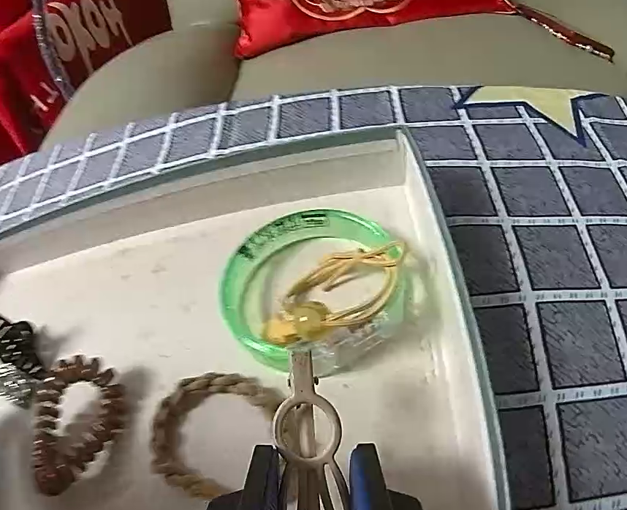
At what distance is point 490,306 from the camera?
0.170m

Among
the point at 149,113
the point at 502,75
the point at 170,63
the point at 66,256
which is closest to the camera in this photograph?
the point at 66,256

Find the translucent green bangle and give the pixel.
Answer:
(251,258)

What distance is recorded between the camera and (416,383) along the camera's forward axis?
15.4 centimetres

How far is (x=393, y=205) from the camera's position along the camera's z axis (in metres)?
0.210

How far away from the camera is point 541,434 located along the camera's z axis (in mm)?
134

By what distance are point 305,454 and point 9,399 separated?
170 mm

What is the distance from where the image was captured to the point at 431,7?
572 mm

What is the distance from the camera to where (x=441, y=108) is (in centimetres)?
26.4

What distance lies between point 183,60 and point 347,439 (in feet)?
1.949

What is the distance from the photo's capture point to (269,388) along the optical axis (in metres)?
0.161

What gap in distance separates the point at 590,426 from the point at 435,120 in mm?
190

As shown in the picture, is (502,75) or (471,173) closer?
(471,173)

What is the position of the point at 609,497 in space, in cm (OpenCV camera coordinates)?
(10.4, 7.7, 11.3)

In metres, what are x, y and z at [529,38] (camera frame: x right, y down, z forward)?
(0.269, -0.291, 0.482)

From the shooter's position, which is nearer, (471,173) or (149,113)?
(471,173)

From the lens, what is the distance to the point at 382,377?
0.157 meters

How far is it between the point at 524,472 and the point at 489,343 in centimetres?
5.1
